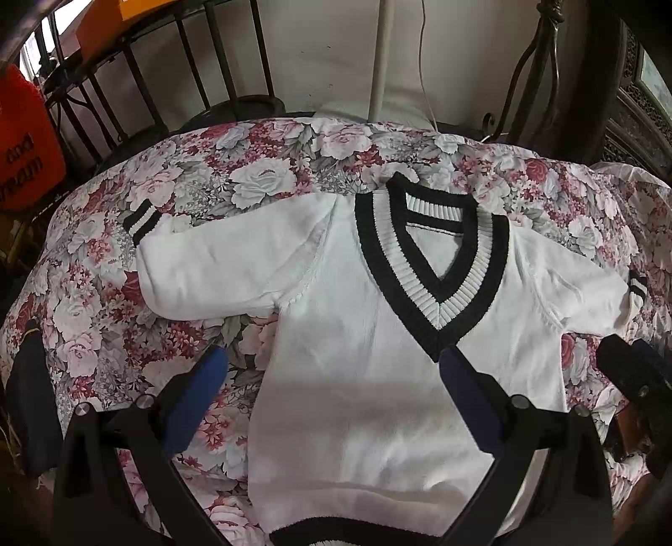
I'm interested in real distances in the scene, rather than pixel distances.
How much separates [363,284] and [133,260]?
338 mm

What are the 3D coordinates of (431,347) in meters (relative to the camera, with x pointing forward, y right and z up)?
(0.260, 0.108, -0.077)

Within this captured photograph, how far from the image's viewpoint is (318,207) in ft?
1.091

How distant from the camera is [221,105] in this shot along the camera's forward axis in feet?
2.298

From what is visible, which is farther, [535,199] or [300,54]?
[300,54]

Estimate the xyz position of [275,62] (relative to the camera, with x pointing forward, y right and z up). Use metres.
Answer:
(0.598, -0.179, 0.679)

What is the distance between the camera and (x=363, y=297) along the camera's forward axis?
0.291 m

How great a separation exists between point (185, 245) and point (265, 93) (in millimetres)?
712

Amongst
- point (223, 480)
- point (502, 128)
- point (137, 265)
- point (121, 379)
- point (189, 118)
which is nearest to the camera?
point (223, 480)

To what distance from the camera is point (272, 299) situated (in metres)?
0.292

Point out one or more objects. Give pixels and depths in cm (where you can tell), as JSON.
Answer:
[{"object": "small white V-neck sweater", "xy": [357, 378], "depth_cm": 25.0}, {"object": "floral cloth", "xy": [260, 168], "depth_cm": 37.1}, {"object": "dark metal rack", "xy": [142, 85]}]

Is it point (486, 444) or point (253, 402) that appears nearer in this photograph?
point (486, 444)

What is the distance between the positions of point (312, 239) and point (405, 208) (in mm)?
130

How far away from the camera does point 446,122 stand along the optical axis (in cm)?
71.0

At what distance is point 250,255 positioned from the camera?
316 millimetres

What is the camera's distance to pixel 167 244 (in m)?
0.308

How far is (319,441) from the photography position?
215mm

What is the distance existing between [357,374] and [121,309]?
34.0cm
